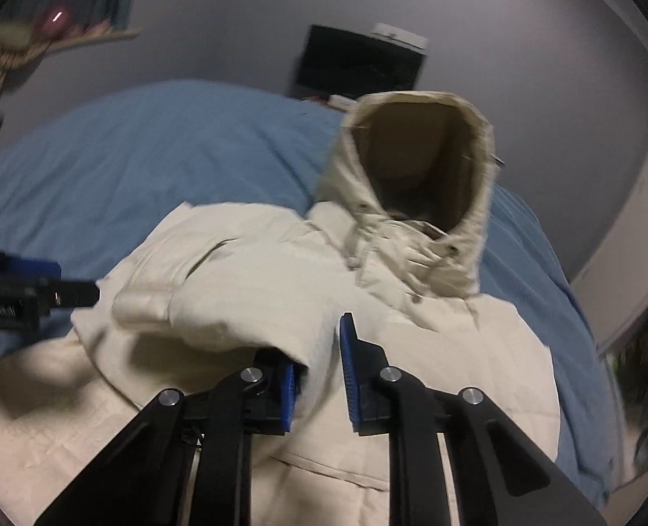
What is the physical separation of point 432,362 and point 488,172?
24.6cm

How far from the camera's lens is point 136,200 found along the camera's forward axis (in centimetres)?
34.0

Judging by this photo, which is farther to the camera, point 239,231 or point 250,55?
point 250,55

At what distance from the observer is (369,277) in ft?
1.063

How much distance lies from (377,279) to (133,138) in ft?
1.951

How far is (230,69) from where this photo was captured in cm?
159.4

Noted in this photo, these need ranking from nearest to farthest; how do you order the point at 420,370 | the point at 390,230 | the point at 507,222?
the point at 420,370 < the point at 390,230 < the point at 507,222

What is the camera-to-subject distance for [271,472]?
5.92 inches

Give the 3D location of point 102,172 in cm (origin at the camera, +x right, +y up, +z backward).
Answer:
(-41.2, 16.6, -35.5)

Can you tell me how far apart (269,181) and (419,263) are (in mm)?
294

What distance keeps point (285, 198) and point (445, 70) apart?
1537 millimetres

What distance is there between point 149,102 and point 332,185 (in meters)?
0.733

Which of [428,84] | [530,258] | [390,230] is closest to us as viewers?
[390,230]

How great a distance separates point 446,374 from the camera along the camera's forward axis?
232 mm

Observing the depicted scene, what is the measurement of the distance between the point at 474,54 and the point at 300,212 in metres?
1.664

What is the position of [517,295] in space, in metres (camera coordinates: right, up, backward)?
(0.350, -0.060, -0.396)

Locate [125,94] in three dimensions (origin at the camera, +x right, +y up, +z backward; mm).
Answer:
(-738, 623, -650)

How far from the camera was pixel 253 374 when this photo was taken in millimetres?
75

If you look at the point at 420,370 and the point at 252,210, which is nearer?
the point at 420,370

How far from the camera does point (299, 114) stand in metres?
0.763

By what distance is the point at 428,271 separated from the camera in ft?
1.043

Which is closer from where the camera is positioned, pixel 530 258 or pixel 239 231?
pixel 239 231

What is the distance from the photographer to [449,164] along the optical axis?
37.4 cm
